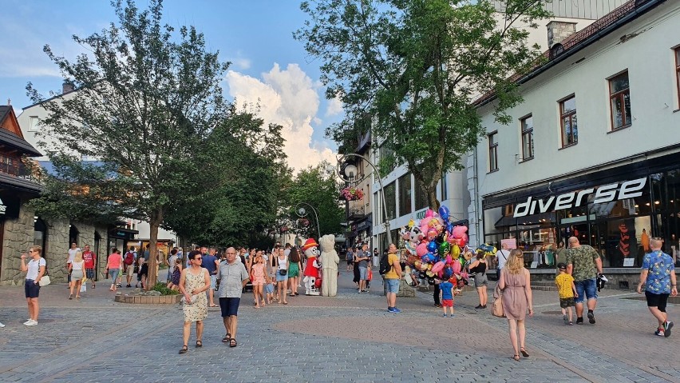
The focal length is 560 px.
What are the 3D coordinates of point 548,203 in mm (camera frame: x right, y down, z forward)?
(7944, 456, 21203)

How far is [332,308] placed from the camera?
15305 mm

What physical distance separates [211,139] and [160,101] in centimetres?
184

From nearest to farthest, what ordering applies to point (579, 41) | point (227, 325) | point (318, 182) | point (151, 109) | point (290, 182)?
point (227, 325)
point (151, 109)
point (579, 41)
point (290, 182)
point (318, 182)

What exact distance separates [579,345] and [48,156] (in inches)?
577

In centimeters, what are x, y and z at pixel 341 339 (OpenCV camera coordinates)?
(3, 258, 973)

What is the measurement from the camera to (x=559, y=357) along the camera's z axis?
815cm

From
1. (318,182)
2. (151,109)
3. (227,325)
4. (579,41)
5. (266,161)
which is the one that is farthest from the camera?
(318,182)

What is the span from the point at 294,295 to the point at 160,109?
7.70 metres

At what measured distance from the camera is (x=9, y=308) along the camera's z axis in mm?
14422

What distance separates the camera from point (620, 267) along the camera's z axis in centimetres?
1803

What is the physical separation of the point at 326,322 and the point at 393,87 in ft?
35.4

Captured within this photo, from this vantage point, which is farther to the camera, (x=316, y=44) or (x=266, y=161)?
(x=266, y=161)

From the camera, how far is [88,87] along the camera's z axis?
1619cm

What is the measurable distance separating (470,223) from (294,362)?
21565 mm

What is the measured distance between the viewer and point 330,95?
22.0 m

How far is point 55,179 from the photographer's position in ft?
54.7

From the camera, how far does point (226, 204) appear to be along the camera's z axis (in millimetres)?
29781

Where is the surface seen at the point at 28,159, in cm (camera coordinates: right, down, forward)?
(-1011, -104, 1806)

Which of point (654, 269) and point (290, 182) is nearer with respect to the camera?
point (654, 269)

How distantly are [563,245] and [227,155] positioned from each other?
12.3 m

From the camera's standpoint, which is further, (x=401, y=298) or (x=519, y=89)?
(x=519, y=89)

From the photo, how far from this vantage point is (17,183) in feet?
66.7
